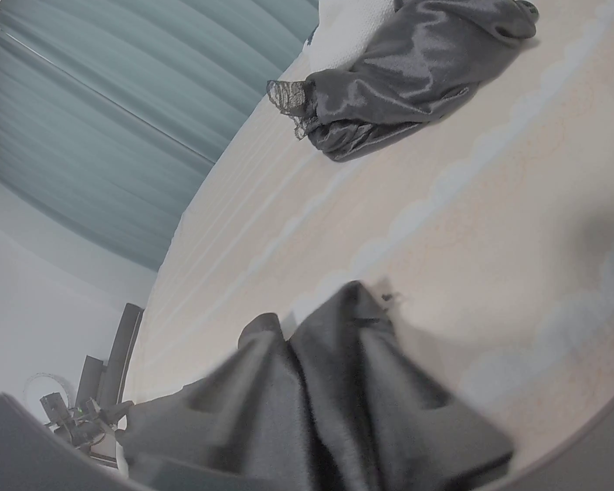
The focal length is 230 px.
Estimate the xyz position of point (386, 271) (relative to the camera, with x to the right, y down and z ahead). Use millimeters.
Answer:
(40, 13, 109)

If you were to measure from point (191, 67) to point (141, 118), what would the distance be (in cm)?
47.7

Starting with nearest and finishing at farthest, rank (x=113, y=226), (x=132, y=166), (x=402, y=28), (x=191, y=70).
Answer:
(x=402, y=28)
(x=191, y=70)
(x=132, y=166)
(x=113, y=226)

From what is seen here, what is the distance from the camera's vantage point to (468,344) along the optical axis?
0.226 ft

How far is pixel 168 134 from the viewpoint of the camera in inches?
47.81

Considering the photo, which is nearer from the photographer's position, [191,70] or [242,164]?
[242,164]

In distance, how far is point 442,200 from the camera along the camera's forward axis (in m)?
0.10

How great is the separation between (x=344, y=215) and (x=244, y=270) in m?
0.14

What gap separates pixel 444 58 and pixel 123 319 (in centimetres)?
266.7

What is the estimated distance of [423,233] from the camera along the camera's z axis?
0.10 metres

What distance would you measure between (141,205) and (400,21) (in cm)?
205.3

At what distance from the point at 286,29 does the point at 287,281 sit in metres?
1.36

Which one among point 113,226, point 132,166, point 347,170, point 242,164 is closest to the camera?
point 347,170

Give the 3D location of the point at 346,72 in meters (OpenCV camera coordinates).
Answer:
(0.029, -0.125, 0.134)

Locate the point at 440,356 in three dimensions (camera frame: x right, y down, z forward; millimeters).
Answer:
(50, 44, 75)

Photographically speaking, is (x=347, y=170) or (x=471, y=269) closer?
(x=471, y=269)

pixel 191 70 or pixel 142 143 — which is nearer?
pixel 191 70

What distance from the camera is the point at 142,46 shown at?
785 millimetres

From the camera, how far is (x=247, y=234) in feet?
0.90

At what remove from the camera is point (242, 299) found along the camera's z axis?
215mm

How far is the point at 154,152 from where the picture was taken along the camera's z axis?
1.28 m

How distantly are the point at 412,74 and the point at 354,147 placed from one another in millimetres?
68

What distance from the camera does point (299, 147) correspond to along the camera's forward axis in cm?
26.5
